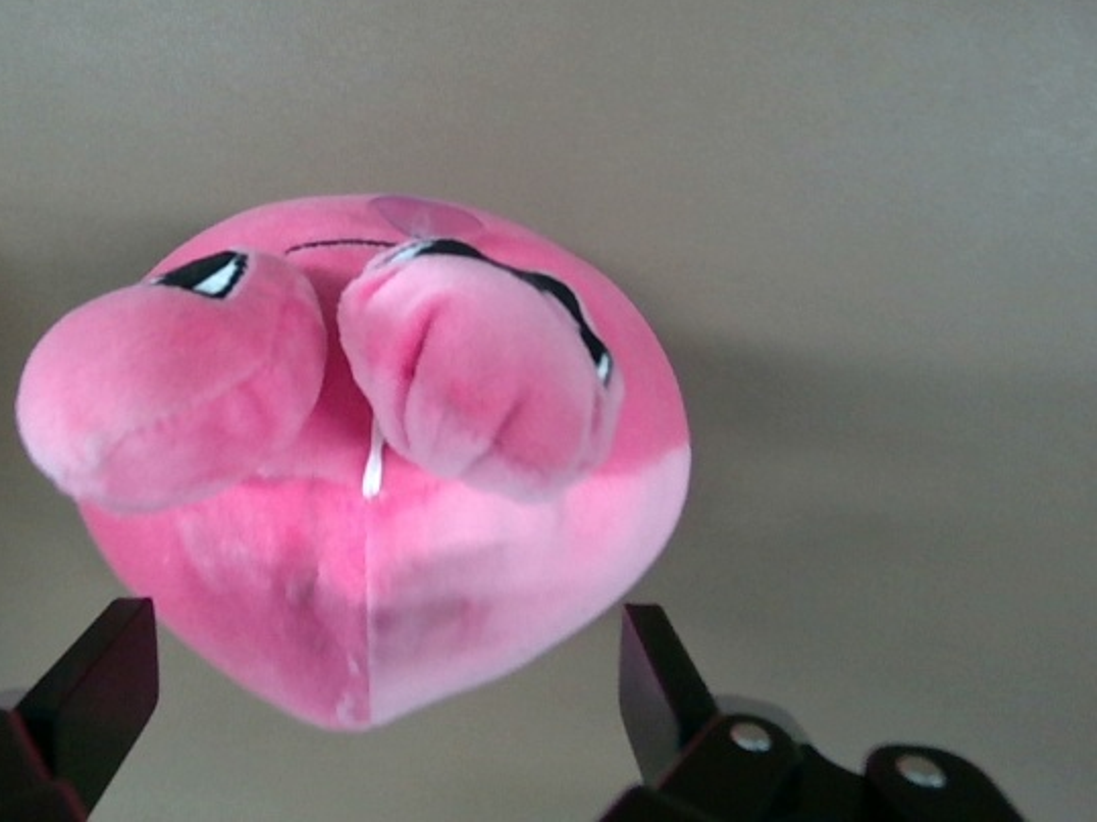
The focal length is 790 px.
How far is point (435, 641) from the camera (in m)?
0.183
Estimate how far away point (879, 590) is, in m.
0.323
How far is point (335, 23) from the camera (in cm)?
28.5
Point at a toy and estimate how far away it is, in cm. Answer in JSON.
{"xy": [406, 500], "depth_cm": 16.5}
